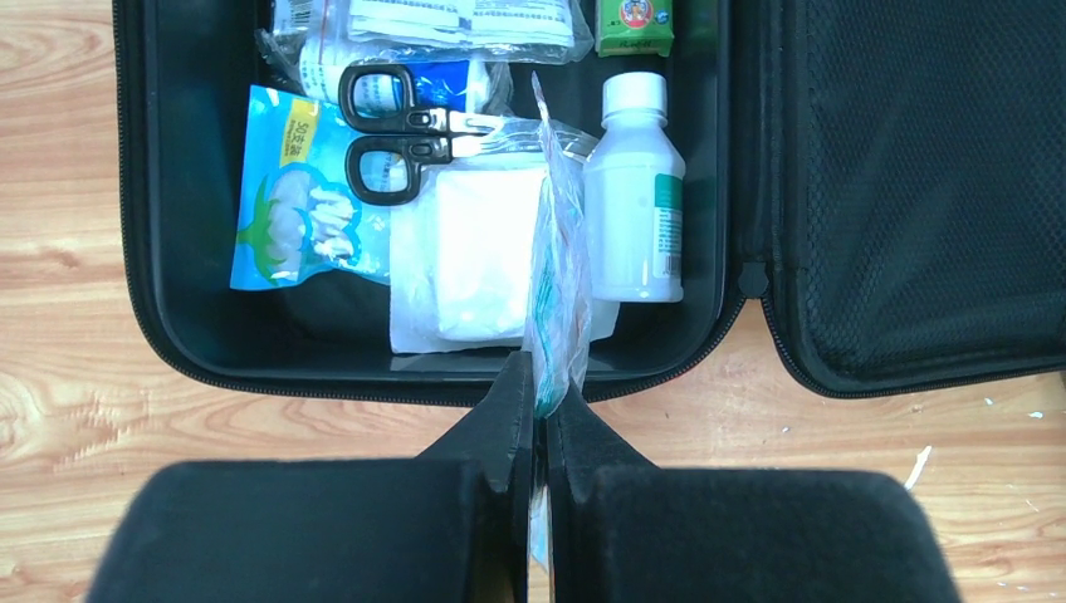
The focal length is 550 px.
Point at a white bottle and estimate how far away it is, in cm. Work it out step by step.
Location: (634, 168)
Opposite edges: (634, 73), (634, 300)
Apparent size = 300 − 73 = 227 px
Physical size ≈ 9.9 cm
Depth = focal length × physical size ÷ apparent size = 550 × 9.9 ÷ 227 = 24.0 cm
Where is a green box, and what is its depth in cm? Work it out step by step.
Location: (631, 30)
Opposite edges: (597, 28), (671, 28)
Apparent size = 671 − 597 = 74 px
Physical size ≈ 3.5 cm
Depth = focal length × physical size ÷ apparent size = 550 × 3.5 ÷ 74 = 26.0 cm
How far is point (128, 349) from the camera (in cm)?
28.7
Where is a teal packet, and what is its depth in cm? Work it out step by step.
Location: (308, 231)
Opposite edges: (309, 99), (309, 277)
Apparent size = 277 − 99 = 178 px
Physical size ≈ 7.9 cm
Depth = focal length × physical size ÷ apparent size = 550 × 7.9 ÷ 178 = 24.4 cm
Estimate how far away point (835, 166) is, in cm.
19.5
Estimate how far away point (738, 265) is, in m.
0.204
